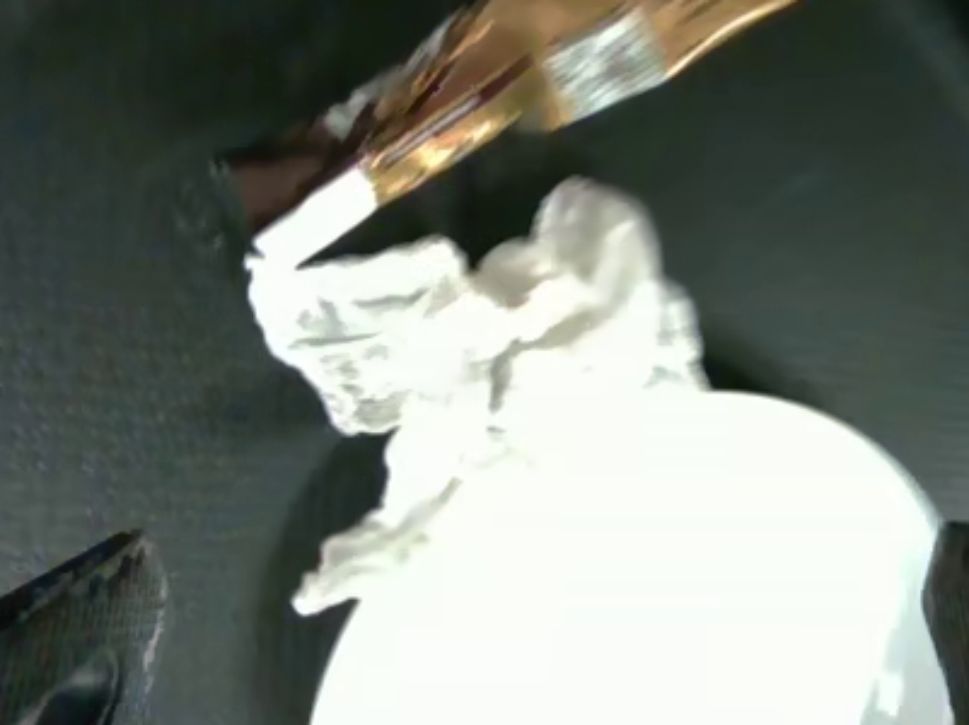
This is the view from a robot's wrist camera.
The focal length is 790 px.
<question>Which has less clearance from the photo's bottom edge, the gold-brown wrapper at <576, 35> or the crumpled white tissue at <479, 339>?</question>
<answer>the crumpled white tissue</answer>
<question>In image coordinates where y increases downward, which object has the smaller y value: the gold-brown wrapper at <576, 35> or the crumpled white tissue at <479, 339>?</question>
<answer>the gold-brown wrapper</answer>
